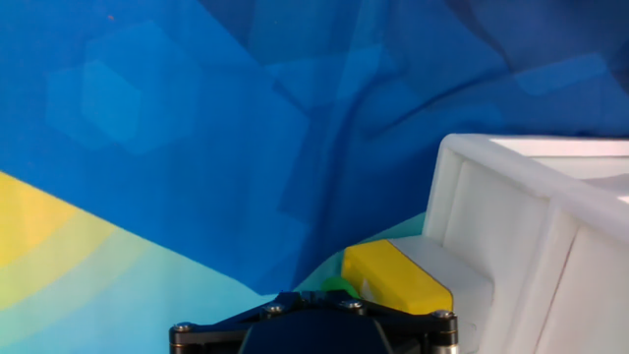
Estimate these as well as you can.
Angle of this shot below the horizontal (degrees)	61 degrees
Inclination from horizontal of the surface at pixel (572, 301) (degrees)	86 degrees
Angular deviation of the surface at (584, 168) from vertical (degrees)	52 degrees
